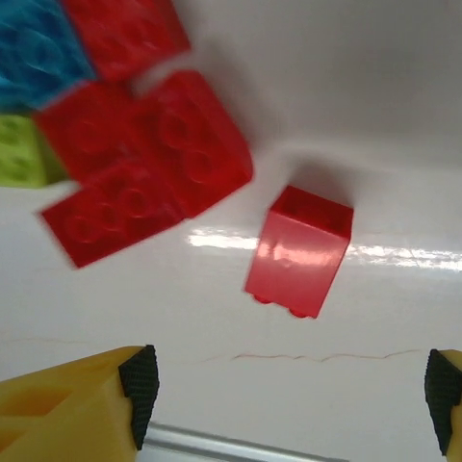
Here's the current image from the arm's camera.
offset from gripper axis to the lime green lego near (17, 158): 11.9cm left, 2.7cm up
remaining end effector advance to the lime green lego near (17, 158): 9.0cm
